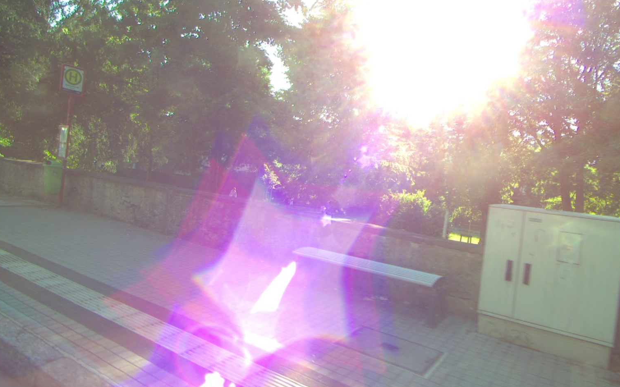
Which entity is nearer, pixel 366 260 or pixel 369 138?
pixel 366 260

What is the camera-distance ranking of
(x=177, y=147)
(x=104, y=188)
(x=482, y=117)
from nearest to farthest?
(x=482, y=117)
(x=104, y=188)
(x=177, y=147)

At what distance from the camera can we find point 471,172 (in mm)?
7481

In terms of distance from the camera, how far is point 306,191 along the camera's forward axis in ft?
99.8

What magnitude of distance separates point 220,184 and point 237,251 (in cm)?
515

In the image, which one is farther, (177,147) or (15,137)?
(15,137)

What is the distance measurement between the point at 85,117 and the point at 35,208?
161 inches

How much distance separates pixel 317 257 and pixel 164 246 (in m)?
3.01

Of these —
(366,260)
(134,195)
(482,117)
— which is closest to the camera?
(366,260)

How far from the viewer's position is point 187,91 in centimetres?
1209

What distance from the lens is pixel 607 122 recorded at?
7.87 m

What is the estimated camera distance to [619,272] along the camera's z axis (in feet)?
11.0

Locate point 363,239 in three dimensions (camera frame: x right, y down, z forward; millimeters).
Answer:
(698, 570, 5210)

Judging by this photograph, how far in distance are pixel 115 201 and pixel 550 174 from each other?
9499mm

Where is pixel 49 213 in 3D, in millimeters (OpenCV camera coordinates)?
(-5372, 398, 8678)

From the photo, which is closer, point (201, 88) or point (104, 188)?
point (104, 188)

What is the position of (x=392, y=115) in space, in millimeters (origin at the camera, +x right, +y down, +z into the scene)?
(3529, -3183, 17154)

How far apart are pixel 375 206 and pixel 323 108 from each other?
14.0m

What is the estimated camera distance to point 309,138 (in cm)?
1990

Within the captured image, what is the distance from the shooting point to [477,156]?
6587 mm

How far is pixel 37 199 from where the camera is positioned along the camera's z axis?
10461 millimetres

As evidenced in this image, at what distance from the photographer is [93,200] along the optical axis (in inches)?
357

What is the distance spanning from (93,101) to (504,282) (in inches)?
467
